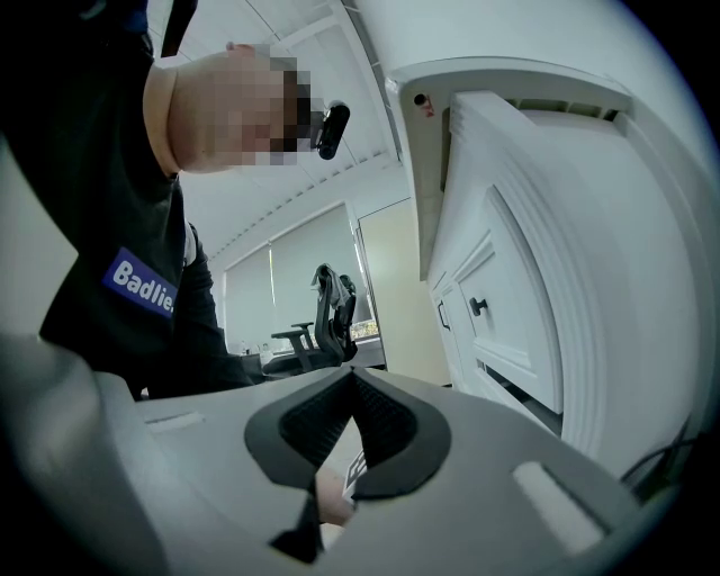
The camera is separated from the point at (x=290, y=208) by 2922 millimetres.
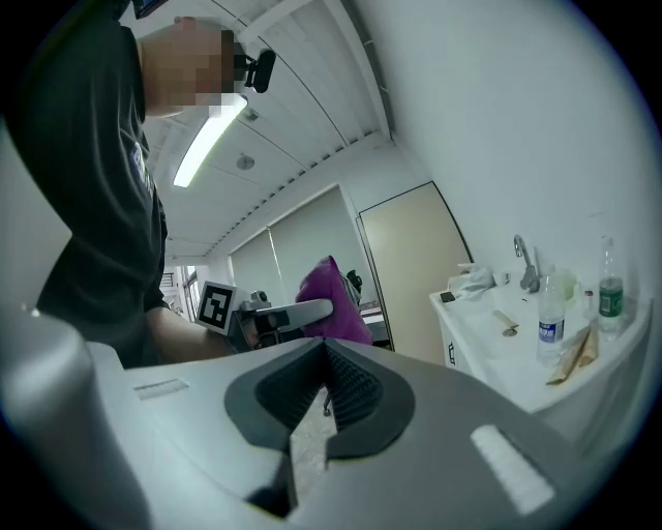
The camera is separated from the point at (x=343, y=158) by 2245 millimetres.
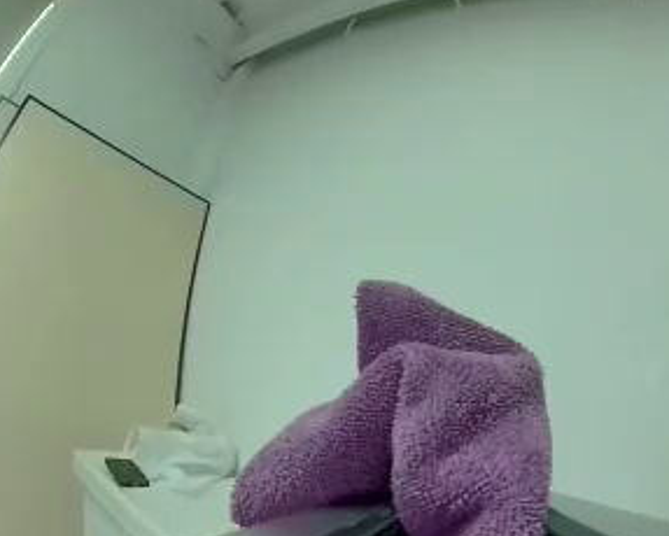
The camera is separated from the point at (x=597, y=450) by 555 millimetres.
